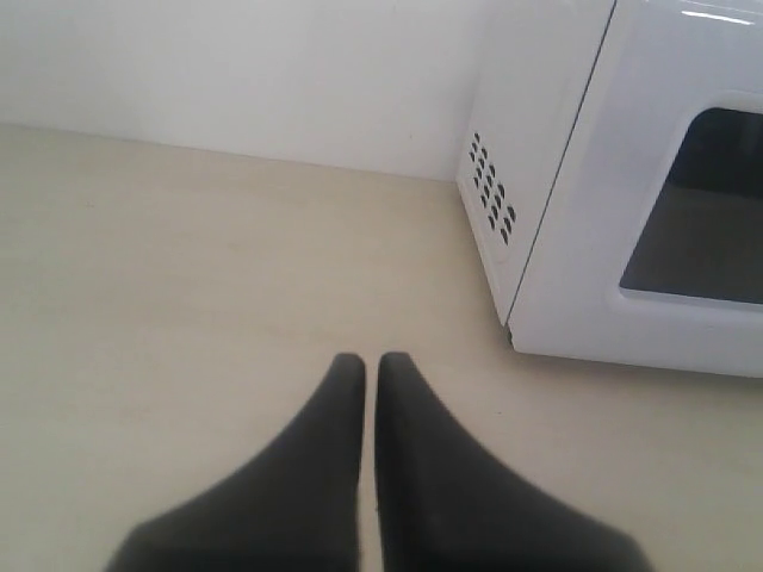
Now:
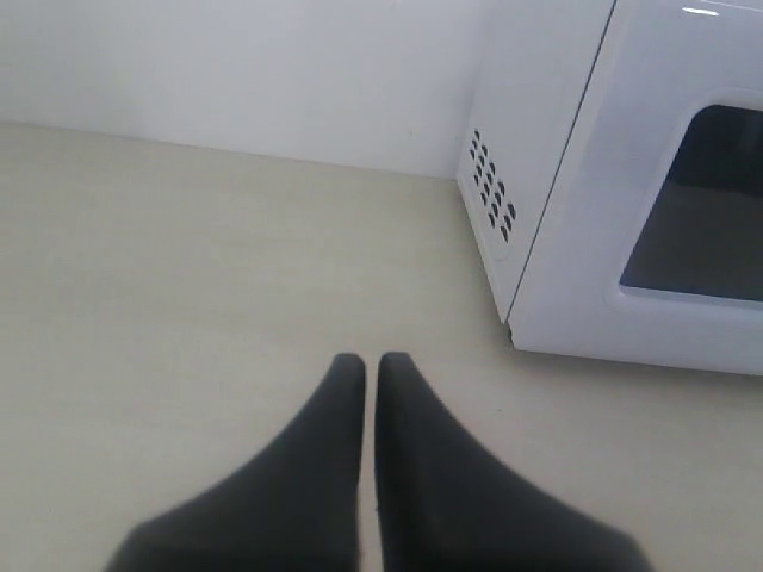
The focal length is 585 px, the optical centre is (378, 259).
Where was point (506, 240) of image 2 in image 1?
[505, 242]
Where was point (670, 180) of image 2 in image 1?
[670, 182]
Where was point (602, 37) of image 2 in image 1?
[602, 40]
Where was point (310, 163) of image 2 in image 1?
[310, 166]
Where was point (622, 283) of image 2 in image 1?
[622, 285]
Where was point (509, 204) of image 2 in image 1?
[509, 206]
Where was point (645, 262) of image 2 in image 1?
[645, 264]
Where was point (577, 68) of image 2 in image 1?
[577, 71]
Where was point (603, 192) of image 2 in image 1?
[603, 194]
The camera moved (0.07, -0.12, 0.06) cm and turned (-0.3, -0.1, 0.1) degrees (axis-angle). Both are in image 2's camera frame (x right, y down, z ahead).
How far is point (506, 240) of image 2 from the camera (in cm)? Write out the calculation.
In image 1: (505, 242)
Lens distortion: small
Without the rotation = (505, 242) rotated by (0.3, 0.1, -0.1) degrees = (506, 239)
Disparity in y = 239 - 240 = -1 px, too small to triangulate
Depth by eye ~ 42.5 cm
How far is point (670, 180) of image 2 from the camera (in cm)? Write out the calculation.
In image 1: (670, 182)
Lens distortion: small
Without the rotation = (670, 182) rotated by (0.3, 0.1, -0.1) degrees = (671, 178)
Disparity in y = 178 - 180 = -2 px, too small to triangulate
Depth by eye ~ 33.3 cm
